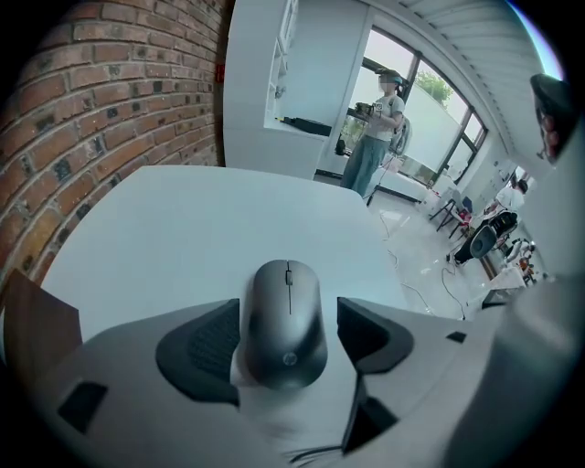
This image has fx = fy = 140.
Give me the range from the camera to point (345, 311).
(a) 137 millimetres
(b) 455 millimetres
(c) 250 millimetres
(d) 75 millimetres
(d) 75 millimetres

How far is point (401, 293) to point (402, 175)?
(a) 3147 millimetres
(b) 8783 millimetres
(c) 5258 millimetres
(a) 3147 millimetres

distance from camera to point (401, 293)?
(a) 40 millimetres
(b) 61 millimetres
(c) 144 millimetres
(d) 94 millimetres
(c) 144 millimetres

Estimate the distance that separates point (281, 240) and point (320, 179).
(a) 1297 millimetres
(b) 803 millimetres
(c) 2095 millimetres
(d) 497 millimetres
(c) 2095 millimetres

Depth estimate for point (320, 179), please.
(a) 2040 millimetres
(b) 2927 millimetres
(a) 2040 millimetres

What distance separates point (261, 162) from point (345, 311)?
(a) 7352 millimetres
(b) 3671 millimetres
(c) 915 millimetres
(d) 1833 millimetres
(c) 915 millimetres

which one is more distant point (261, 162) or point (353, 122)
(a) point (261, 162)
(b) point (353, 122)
(b) point (353, 122)

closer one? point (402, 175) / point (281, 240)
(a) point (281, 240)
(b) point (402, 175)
(a) point (281, 240)

